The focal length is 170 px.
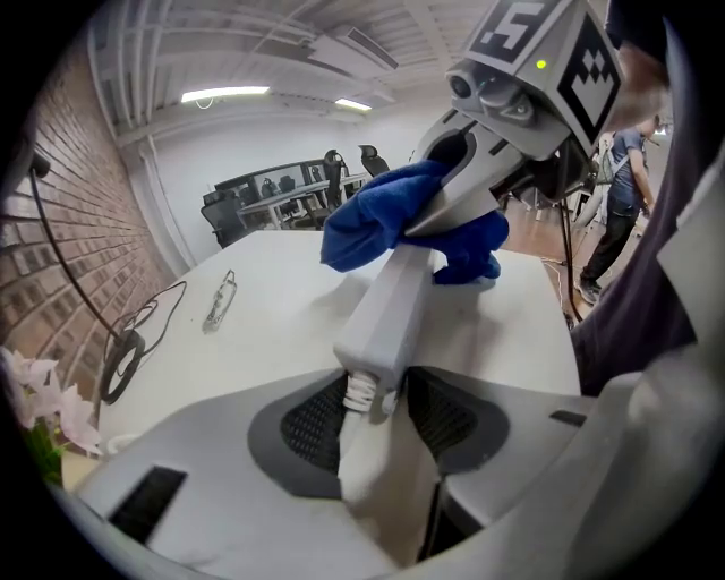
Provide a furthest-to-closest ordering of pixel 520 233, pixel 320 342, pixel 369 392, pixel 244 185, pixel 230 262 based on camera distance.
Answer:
1. pixel 244 185
2. pixel 520 233
3. pixel 230 262
4. pixel 320 342
5. pixel 369 392

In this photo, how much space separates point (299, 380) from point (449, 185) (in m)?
0.146

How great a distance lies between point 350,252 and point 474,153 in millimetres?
117

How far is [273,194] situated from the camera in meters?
3.299

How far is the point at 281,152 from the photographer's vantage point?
3.032 meters

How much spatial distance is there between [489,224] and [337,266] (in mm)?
139

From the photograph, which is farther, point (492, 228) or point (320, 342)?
point (320, 342)

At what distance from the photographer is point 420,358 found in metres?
0.122

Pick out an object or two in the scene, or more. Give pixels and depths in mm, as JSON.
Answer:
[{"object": "white power strip", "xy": [391, 300], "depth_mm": 97}]

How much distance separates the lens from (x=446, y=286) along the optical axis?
0.181 m

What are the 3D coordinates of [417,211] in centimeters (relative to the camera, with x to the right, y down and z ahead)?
(3.0, -5.3, 11.8)

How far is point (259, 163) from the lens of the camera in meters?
2.784

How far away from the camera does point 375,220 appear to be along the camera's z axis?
0.411ft

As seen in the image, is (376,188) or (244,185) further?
(244,185)

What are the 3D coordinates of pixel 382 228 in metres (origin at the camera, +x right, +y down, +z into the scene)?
(0.004, -0.042, 0.128)

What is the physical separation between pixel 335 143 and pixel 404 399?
19.120ft

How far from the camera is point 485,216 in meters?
0.119

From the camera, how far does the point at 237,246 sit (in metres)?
0.446
